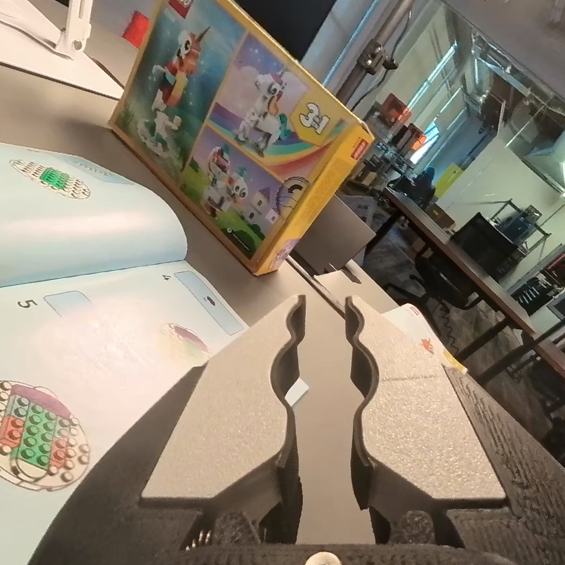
Prompt: Which is closer: pixel (x=439, y=470), pixel (x=271, y=120)?
Response: I'd say pixel (x=439, y=470).

Prompt: Any idea how far pixel (x=439, y=470) is from pixel (x=71, y=314)? Roughly is fine.
Response: approx 7 in

Prompt: Could you tell me how far apart pixel (x=321, y=314) and pixel (x=539, y=81) really are? Roughly is fine.
Response: 203 in

Prompt: Let me know the depth of pixel (x=321, y=314). Roughly is fine.
Response: It's roughly 13 in from the lens.

Prompt: What's the distance to pixel (x=71, y=314) from the camera position? Roughly is fine.
Response: I'd say 7 in.

Prompt: I'd like the distance from the camera to pixel (x=80, y=169). Roughly is fine.
Response: Somewhere near 10 in.

